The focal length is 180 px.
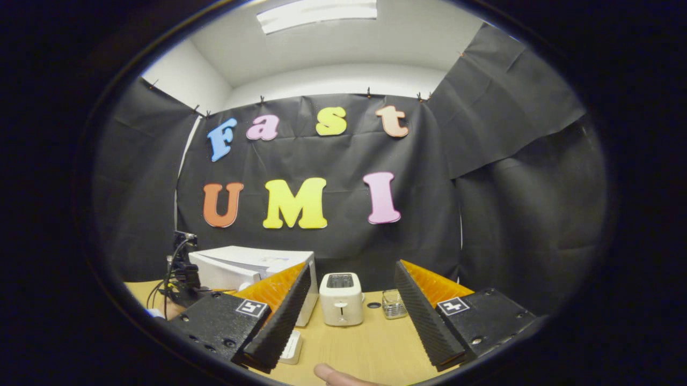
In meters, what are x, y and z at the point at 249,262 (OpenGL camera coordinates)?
(-0.302, -0.238, -0.451)

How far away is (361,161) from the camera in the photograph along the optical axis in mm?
937

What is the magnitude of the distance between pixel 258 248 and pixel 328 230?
0.421 meters

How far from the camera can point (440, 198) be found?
2.824 ft

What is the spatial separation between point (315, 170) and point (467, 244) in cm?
95.9

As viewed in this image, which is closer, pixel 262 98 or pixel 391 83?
pixel 262 98

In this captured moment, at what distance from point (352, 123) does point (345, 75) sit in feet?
2.607

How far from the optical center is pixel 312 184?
926 mm

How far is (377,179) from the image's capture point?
2.984 feet

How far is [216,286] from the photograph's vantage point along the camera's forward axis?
0.362m

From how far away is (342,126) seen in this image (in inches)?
39.46

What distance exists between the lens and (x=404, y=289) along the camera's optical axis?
0.355ft

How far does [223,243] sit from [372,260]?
2.884ft

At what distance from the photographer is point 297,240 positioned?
0.854 metres

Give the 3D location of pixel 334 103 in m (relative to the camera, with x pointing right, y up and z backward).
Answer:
(-0.075, 0.750, -1.049)

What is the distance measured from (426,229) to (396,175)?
1.213 ft

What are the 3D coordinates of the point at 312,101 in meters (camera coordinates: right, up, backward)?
(-0.235, 0.785, -1.050)

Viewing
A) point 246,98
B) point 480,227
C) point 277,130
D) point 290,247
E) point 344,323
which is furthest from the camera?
point 246,98

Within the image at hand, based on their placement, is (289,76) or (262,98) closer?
(262,98)

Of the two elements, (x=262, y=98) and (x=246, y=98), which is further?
(x=246, y=98)

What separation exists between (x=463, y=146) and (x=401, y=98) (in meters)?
0.657

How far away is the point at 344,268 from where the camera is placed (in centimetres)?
80.5

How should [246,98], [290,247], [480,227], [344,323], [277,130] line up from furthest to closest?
[246,98], [277,130], [290,247], [480,227], [344,323]
